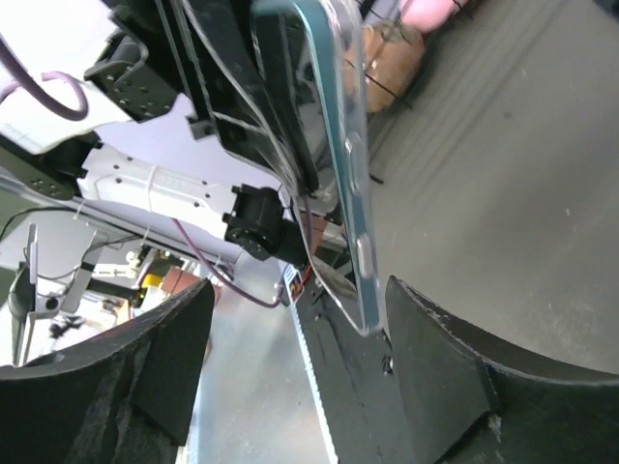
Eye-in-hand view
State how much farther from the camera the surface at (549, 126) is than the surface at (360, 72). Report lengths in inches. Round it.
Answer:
8
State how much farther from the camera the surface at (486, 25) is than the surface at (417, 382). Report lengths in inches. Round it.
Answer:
13
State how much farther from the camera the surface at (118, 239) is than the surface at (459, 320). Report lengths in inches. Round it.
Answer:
28
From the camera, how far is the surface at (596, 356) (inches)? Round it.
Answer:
9
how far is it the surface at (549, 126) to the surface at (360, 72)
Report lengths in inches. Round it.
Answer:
11
